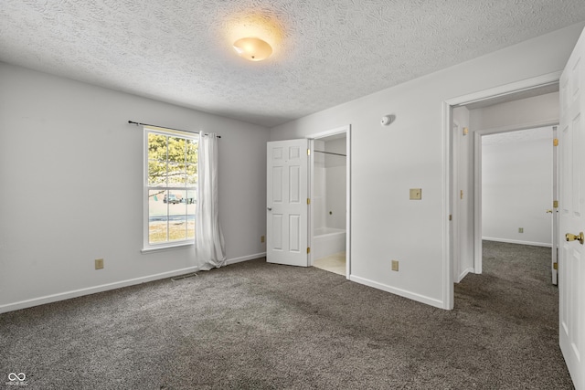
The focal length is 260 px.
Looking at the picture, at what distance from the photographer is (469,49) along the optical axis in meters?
2.27

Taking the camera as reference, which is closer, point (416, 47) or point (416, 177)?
point (416, 47)

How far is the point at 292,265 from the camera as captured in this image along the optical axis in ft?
13.8

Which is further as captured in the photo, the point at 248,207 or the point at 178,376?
the point at 248,207

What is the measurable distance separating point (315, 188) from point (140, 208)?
3.63 m

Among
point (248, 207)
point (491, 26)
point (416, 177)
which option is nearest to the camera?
point (491, 26)

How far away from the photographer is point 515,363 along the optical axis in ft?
5.66

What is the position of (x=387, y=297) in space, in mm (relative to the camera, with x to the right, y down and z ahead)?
(1070, 1158, 2889)

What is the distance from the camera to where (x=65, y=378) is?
161 cm

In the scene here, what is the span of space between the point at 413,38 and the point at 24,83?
12.5ft

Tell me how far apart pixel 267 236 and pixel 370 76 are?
293 centimetres

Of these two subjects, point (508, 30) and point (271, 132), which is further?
point (271, 132)

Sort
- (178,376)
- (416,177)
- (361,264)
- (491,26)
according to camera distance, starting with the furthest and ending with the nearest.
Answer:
(361,264), (416,177), (491,26), (178,376)

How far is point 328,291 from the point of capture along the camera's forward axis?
3.06 meters

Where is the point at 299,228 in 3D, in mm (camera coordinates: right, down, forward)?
(112, 554, 4184)

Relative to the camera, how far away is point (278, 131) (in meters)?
4.82

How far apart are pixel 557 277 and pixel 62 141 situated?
240 inches

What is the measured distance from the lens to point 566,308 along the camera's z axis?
1.70 m

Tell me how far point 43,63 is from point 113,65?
68 cm

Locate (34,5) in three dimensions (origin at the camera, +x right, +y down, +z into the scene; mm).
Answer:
(-1763, -1292, 1744)

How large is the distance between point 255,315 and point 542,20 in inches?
131

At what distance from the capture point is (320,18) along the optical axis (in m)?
1.86

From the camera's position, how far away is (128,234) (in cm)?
328
